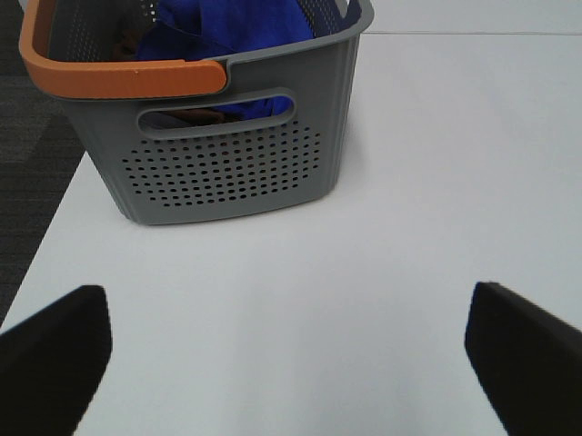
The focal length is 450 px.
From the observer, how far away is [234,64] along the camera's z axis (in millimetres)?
313

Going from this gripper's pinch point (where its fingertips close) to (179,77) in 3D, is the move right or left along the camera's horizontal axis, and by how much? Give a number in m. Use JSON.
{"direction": "left", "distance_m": 0.075}

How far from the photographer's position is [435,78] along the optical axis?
61.6 cm

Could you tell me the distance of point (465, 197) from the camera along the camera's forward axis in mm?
475

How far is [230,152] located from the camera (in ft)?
1.26

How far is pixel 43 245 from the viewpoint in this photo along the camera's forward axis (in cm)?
45.0

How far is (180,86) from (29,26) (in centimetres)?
13.1

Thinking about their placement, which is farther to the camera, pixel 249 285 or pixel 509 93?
pixel 509 93

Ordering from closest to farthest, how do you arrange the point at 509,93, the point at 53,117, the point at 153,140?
the point at 153,140 → the point at 509,93 → the point at 53,117

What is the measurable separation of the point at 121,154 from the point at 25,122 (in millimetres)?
1576

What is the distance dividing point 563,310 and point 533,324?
0.35 metres

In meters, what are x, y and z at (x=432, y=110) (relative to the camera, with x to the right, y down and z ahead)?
(0.181, -0.111, 0.571)

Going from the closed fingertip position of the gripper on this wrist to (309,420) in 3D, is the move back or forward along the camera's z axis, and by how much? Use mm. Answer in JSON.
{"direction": "forward", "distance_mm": 216}

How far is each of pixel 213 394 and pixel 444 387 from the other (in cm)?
17.8

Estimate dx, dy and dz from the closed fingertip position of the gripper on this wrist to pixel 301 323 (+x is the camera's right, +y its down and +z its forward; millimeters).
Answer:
(11, 77, 266)

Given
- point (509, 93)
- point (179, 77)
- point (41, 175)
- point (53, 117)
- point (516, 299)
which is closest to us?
point (516, 299)

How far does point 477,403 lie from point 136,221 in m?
0.34

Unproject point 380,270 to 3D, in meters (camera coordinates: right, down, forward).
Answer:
(0.085, 0.067, 0.420)

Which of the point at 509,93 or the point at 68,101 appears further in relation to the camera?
the point at 509,93

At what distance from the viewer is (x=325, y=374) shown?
0.36m

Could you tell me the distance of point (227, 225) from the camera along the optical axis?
0.46m

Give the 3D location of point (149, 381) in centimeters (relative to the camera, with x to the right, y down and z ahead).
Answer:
(-11.1, 14.6, 35.8)

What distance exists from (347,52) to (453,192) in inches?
8.58

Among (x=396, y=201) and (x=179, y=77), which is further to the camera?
(x=396, y=201)

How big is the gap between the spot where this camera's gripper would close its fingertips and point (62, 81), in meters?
0.27

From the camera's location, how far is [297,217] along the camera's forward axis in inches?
18.25

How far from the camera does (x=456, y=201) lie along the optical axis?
0.47 m
